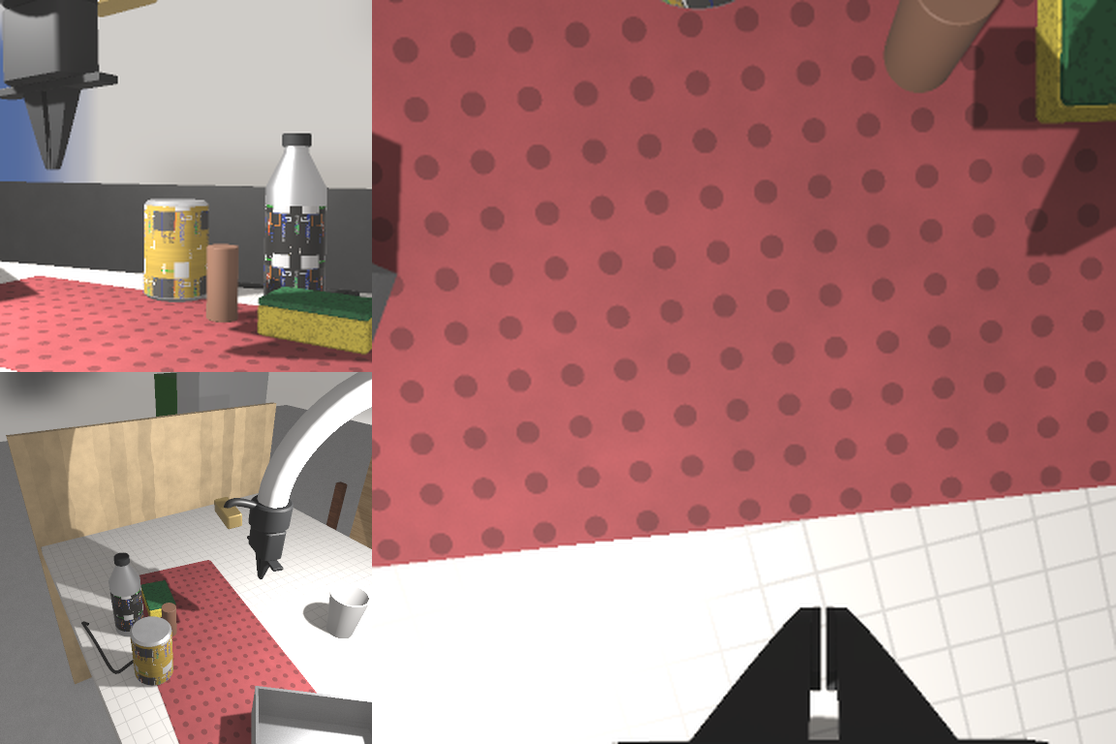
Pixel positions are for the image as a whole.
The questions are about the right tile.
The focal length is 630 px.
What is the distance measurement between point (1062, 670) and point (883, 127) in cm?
27.0

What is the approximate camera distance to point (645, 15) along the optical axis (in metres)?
0.27

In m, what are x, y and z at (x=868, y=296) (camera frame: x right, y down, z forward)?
(0.056, -0.034, 0.276)

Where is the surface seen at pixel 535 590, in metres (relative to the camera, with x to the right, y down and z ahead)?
(-0.094, 0.101, 0.309)

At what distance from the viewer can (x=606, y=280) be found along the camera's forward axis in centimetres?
28.6

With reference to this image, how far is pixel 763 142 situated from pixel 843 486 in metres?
0.16

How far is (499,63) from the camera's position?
0.28 m

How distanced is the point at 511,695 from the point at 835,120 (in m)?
0.30

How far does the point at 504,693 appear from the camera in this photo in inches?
12.49

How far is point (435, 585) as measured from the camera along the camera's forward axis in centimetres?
31.3

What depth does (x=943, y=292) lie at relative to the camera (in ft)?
0.89

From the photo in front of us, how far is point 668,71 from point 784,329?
0.389ft

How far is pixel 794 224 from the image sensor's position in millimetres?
275

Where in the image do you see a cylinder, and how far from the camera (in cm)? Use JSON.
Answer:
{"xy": [930, 40], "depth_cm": 20.9}

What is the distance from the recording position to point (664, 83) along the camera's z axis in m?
0.27
